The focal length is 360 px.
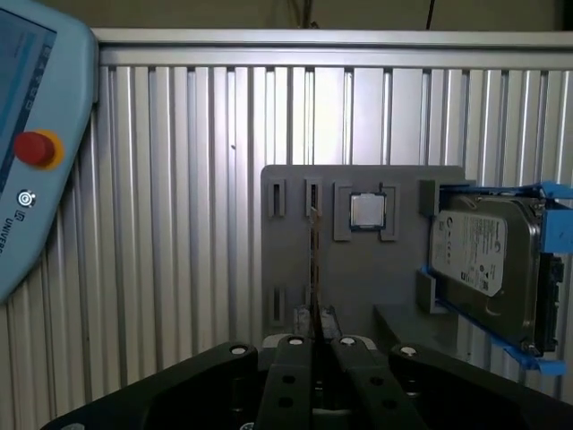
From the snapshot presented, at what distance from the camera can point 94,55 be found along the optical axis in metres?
0.324

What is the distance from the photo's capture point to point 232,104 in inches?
13.89

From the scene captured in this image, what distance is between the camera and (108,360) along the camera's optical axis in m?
0.379

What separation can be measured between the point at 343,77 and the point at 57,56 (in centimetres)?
26.5

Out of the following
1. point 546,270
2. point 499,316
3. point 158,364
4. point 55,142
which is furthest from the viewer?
point 158,364

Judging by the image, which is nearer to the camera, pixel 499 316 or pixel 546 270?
pixel 546 270

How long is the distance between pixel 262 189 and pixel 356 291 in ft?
0.465

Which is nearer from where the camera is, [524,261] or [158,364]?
[524,261]

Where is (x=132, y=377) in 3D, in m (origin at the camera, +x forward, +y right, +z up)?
(0.379, -0.168, -0.171)

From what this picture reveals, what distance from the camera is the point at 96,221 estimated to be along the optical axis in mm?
364

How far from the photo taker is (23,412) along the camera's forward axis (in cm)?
38.6

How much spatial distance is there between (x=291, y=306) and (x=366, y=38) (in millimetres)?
276

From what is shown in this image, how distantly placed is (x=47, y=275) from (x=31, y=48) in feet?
0.727

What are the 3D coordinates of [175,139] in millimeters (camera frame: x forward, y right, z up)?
(356, -112, 81)

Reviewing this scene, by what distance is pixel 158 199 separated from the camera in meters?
0.361

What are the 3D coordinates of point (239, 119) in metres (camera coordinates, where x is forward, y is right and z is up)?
(0.354, -0.048, 0.100)

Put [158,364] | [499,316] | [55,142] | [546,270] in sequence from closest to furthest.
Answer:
[546,270]
[499,316]
[55,142]
[158,364]

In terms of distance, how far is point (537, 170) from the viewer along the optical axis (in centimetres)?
36.0

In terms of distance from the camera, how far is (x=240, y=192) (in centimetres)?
36.1

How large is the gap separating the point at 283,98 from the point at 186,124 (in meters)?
0.101

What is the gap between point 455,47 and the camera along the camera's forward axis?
34.7cm

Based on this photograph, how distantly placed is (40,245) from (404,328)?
348mm

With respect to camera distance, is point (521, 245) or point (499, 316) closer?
point (521, 245)
